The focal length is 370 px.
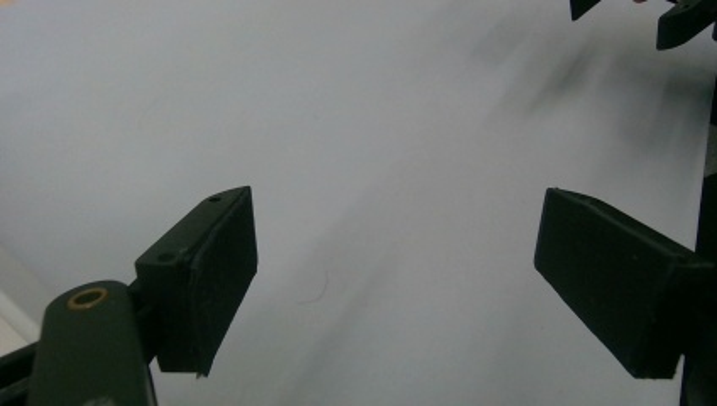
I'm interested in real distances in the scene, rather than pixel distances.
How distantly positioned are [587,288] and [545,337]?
4.77 inches

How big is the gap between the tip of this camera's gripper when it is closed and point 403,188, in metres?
0.118

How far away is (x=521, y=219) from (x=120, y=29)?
321mm

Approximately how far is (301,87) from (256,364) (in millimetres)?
188

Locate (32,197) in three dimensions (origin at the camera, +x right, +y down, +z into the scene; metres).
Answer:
(-0.175, -0.003, 0.195)

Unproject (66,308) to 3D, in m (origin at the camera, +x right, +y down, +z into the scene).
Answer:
(-0.050, 0.018, 0.063)

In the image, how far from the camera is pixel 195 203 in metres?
0.205

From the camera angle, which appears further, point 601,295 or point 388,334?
point 388,334

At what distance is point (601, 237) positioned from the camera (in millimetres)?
81

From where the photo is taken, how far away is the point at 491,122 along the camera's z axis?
0.889ft

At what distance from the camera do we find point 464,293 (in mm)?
195

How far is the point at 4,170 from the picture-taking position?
20.2 cm

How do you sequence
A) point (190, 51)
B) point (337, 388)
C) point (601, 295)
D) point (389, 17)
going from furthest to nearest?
1. point (389, 17)
2. point (190, 51)
3. point (337, 388)
4. point (601, 295)

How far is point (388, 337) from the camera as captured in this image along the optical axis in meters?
0.177

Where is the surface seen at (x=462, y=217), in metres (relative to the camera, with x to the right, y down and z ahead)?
(0.063, 0.009, 0.222)

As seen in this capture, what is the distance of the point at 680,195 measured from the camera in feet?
0.830

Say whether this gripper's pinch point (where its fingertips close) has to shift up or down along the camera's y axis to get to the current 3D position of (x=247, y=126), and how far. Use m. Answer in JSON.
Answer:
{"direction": "up", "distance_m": 0.053}

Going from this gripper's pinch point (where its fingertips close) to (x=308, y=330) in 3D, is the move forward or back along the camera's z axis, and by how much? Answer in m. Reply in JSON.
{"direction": "forward", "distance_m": 0.063}

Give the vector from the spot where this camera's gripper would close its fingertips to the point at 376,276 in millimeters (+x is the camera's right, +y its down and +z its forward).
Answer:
(0, 37, 82)

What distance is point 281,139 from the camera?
23.8cm

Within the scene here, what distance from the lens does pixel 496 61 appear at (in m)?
0.314

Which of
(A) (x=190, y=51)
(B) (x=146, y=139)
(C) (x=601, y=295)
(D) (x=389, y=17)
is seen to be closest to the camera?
(C) (x=601, y=295)

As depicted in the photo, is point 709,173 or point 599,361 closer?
point 599,361

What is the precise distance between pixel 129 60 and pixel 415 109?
0.686 ft

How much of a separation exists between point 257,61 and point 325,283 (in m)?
0.182

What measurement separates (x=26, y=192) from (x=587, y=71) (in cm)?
41.5

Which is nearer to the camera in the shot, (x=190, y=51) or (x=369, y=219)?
(x=369, y=219)
